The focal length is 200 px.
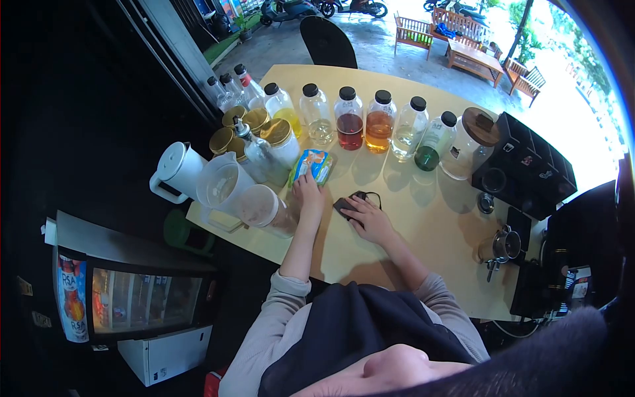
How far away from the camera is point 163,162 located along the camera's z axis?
1.528 feet

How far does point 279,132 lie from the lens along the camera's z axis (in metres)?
0.505

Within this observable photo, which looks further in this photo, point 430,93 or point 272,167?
point 430,93

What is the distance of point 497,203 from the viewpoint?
20.20 inches

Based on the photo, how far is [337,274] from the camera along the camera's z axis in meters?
0.538

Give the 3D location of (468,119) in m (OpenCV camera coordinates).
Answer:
(0.385, -0.225, 0.396)

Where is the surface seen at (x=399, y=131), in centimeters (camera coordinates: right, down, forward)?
(23.1, -21.8, 54.6)

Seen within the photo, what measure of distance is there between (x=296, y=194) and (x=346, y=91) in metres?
0.302

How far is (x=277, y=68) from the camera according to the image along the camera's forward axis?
850 mm

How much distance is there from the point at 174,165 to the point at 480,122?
2.769ft

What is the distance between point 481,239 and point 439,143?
33.8 centimetres

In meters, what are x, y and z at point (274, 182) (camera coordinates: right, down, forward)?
(-0.149, -0.069, 0.629)

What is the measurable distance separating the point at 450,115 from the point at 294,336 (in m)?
0.548

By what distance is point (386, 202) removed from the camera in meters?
0.581

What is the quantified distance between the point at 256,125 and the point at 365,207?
15.16 inches

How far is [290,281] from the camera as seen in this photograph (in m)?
0.433

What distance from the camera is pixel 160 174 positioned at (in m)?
0.456

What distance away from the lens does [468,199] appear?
0.540 m

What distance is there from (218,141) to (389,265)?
0.607m
